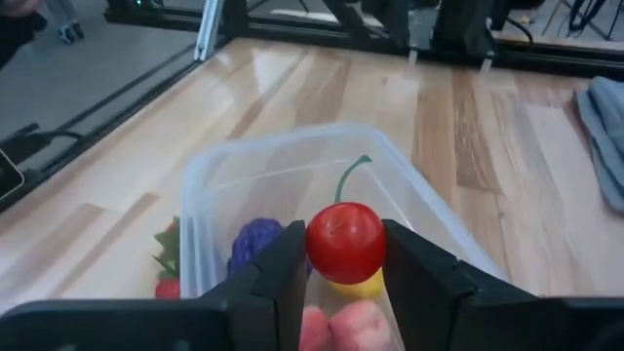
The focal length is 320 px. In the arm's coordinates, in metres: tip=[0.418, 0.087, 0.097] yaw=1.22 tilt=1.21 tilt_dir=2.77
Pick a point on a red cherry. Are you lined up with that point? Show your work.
Red cherry: at (346, 240)
Spot straight below the gripper: (344, 232)
Offset right in the picture ≈ -0.002 m
Offset up in the picture ≈ -0.012 m
Picture right, in the arm's axes = (cos(yaw), sin(yaw)) = (cos(1.22), sin(1.22)) = (0.344, 0.939)
Picture up, in the arm's axes = (-sin(yaw), cos(yaw)) = (-0.939, 0.344)
Move = offset right × picture right + offset up × picture up = -0.002 × (0.344, 0.939) + (-0.012) × (-0.939, 0.344) = (0.011, -0.006) m
Goal = tip + move = (0.418, 0.087) + (0.011, -0.006) = (0.429, 0.081) m
Distance to move = √(0.011² + (-0.006)²) = 0.013 m
Lined up (within 0.02 m)? 0.013 < 0.02, so yes
